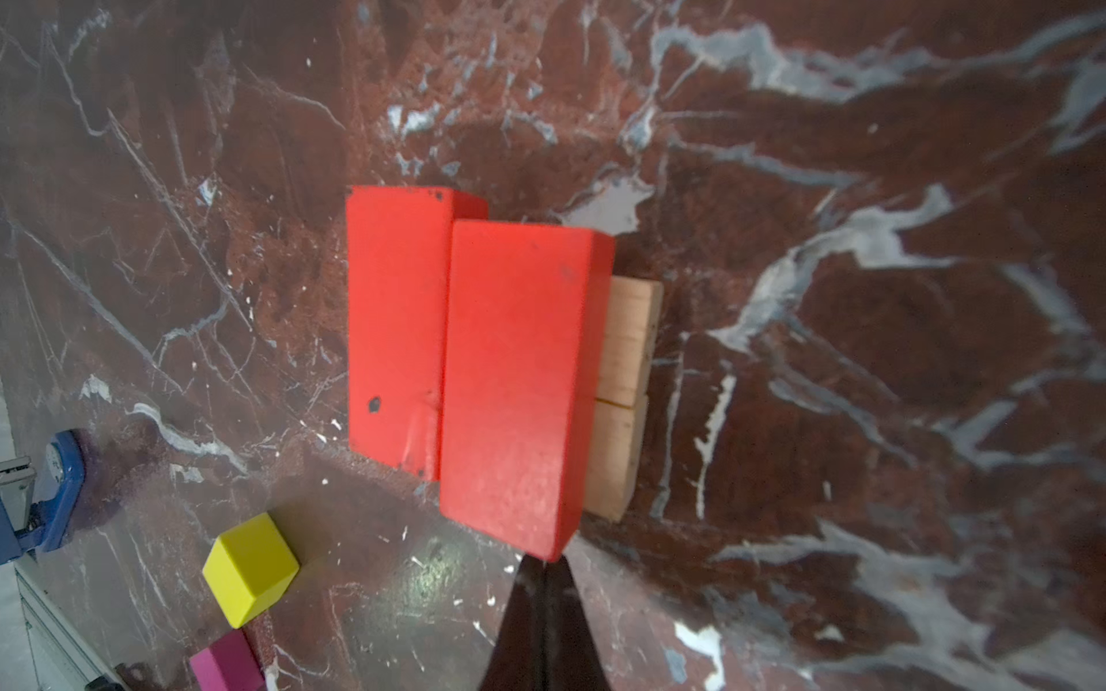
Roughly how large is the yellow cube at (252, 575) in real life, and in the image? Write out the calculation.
True size ≈ 3.6 cm
Opposite edges: (226, 531), (271, 605)
Size in the image = √((271 - 226)² + (605 - 531)²) = 87 px
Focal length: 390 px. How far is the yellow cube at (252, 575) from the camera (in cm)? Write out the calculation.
Depth = focal length × true size / size in the image = 390 × 3.6 / 87 = 16.1 cm
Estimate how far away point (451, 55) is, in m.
0.105
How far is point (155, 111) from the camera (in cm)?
17.3
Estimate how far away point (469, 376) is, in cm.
8.1
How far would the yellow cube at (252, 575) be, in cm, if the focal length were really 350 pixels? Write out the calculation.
Depth = focal length × true size / size in the image = 350 × 3.6 / 87 = 14.5 cm
